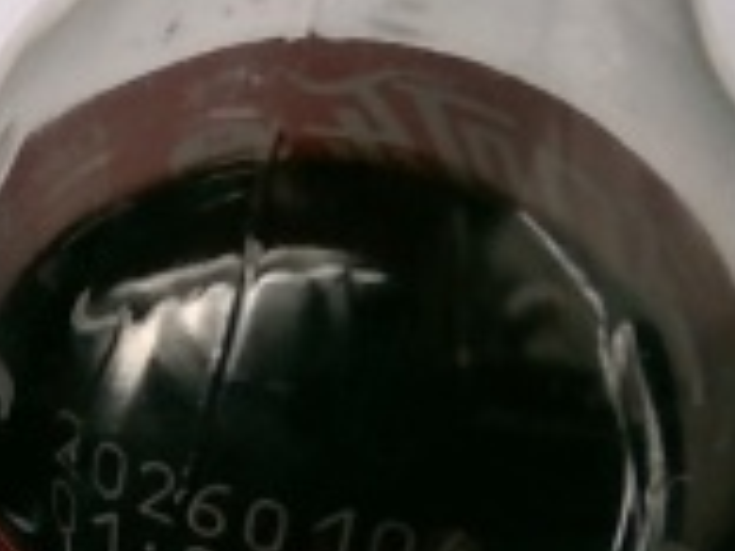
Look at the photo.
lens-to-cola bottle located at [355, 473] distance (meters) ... 0.067
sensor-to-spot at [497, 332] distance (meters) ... 0.069
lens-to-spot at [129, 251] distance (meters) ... 0.069
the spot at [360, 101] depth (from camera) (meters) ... 0.069
